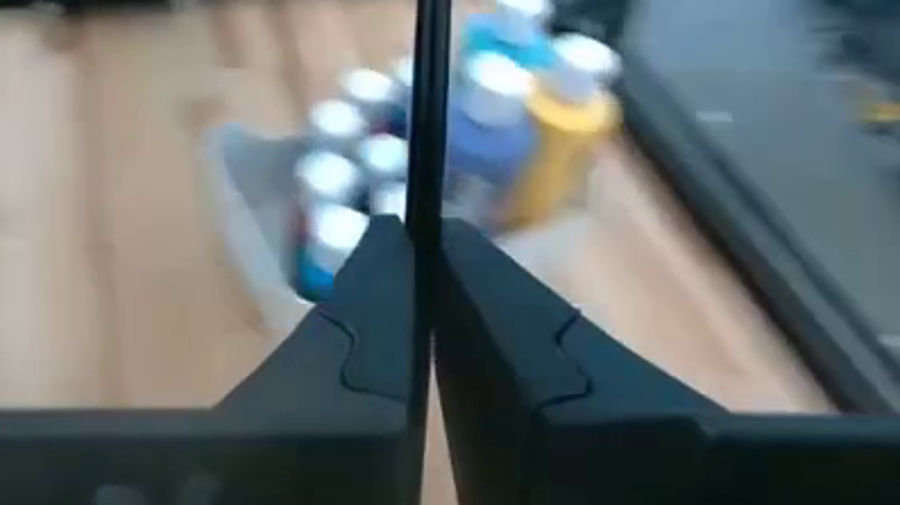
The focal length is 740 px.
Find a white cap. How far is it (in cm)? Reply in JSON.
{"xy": [497, 80], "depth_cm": 32.7}
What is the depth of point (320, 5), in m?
0.650
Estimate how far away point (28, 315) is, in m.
0.404
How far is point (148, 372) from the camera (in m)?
0.390
